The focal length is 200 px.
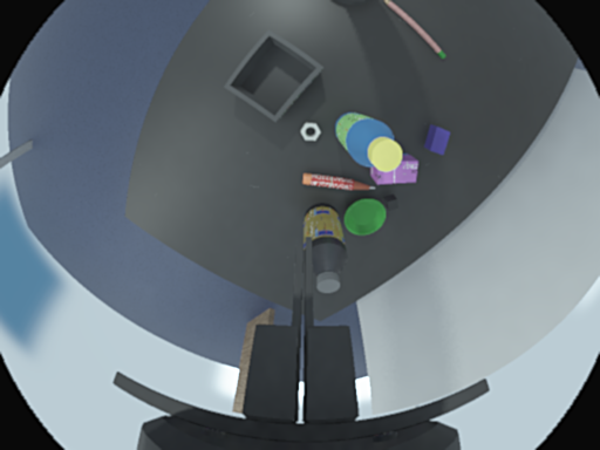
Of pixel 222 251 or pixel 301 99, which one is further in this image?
pixel 222 251

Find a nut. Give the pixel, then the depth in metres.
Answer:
(311,137), 0.285 metres

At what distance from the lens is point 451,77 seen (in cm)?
20.9

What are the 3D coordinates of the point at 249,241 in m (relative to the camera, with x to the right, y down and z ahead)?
(-0.110, 0.037, 0.426)

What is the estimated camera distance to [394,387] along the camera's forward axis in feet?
1.539

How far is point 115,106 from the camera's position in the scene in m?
0.711

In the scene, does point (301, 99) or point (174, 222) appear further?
point (174, 222)

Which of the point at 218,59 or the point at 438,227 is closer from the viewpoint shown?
the point at 218,59

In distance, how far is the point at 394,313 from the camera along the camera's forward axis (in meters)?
0.665

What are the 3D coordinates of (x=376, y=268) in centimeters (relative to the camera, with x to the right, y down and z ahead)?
(19.0, 10.9, 46.9)

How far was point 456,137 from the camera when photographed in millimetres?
272

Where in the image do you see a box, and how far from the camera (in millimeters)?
[399,174], 285 millimeters

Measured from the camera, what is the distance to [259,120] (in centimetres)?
28.1

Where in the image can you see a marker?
[333, 182]

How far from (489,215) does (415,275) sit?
0.374m

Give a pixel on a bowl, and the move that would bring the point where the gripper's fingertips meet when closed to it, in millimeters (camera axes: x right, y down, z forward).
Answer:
(365, 217), offset (124, -27, 270)

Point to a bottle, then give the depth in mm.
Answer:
[363, 138], 179 mm

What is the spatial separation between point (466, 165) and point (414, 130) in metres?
0.154

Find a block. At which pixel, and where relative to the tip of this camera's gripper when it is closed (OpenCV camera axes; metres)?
[436,140], offset (0.225, -0.153, 0.155)

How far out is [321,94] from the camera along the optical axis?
0.256m

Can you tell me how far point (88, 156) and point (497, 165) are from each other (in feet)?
7.179

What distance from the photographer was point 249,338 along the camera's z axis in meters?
1.752

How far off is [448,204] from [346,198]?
0.778ft
